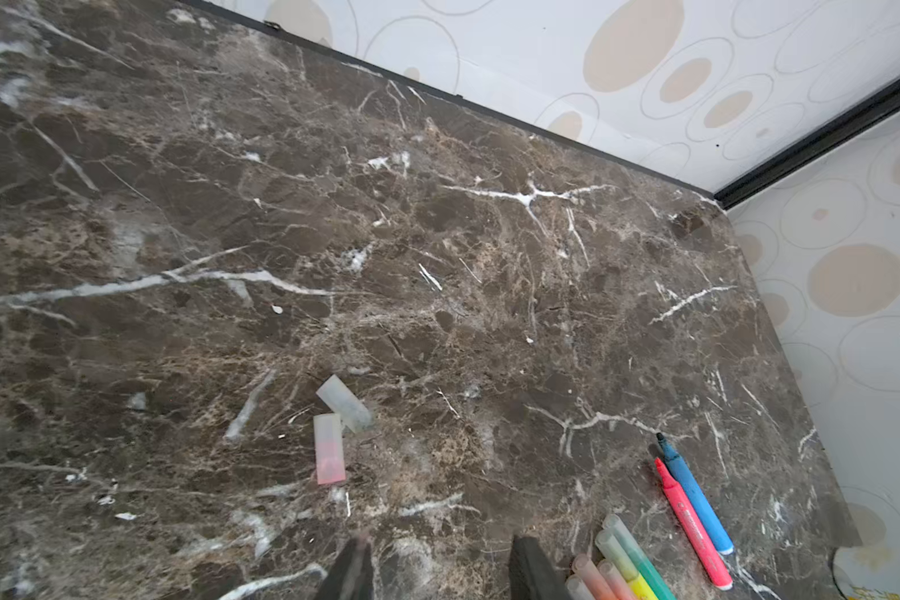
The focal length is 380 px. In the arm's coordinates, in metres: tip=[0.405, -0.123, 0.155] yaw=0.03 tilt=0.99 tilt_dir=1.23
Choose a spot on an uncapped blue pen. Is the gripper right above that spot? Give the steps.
Uncapped blue pen: pixel (694, 496)
Where the gripper would land: (317, 542)
Error right in the image ~ 0.347 m
Error up in the image ~ 0.031 m
Image right, in the arm's axes = (cos(yaw), sin(yaw)) = (cos(0.03), sin(0.03)) = (1.000, 0.030)
Image up, in the arm's axes = (-sin(yaw), cos(yaw)) = (-0.030, 1.000)
Move = error right * image right + error up * image up = 0.347 * (1.000, 0.030) + 0.031 * (-0.030, 1.000) = (0.346, 0.041) m
Target = tip + move = (0.405, -0.123) + (0.346, 0.041) = (0.751, -0.082) m
Length of the move = sqrt(0.346**2 + 0.041**2) = 0.348 m
Lined up (within 0.02 m)? 0.348 >= 0.02, so no
